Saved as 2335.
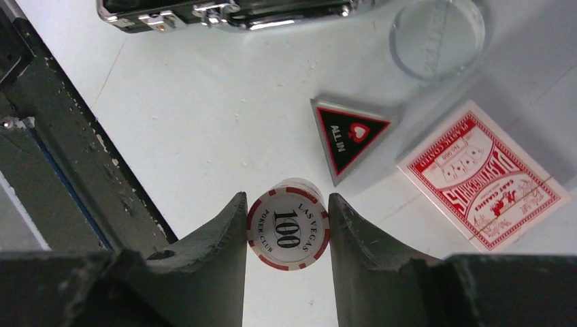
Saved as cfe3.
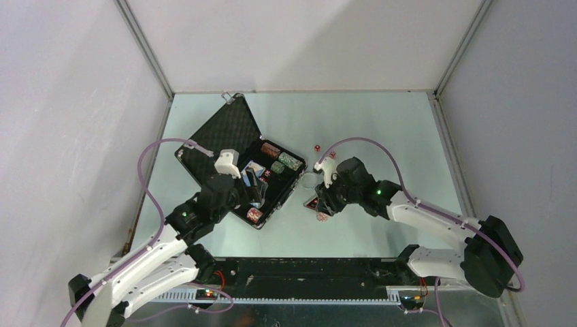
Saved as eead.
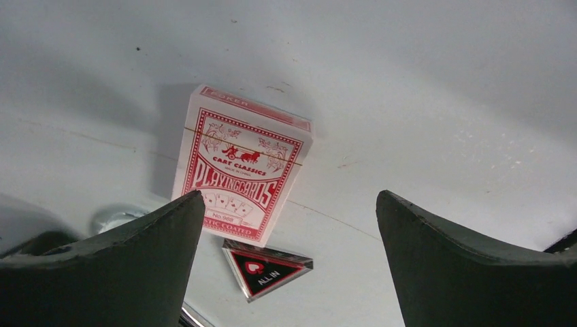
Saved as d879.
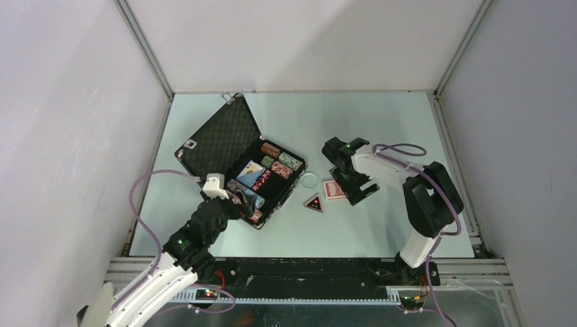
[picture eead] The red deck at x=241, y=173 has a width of 6.5 centimeters.
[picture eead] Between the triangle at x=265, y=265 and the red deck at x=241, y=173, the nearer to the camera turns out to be the red deck.
